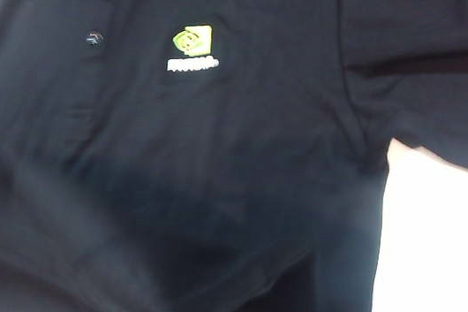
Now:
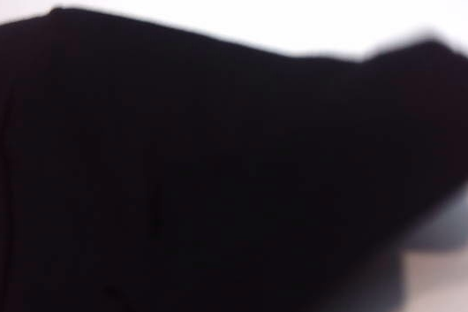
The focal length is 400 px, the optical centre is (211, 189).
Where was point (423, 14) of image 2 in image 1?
out of view
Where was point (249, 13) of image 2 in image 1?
out of view
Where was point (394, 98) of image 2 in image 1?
out of view
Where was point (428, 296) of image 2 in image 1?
out of view
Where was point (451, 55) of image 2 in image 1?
out of view
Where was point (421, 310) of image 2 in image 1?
out of view
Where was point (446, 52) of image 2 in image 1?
out of view
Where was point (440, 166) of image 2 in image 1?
out of view
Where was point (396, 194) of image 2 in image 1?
out of view
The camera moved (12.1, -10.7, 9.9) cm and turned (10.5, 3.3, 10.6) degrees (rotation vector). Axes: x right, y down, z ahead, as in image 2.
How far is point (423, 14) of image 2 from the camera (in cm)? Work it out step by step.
In image 1: out of view, so can't triangulate
Estimated depth ≈ 10.8 cm
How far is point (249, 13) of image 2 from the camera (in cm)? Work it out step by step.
In image 1: out of view, so can't triangulate
Estimated depth ≈ 13.9 cm
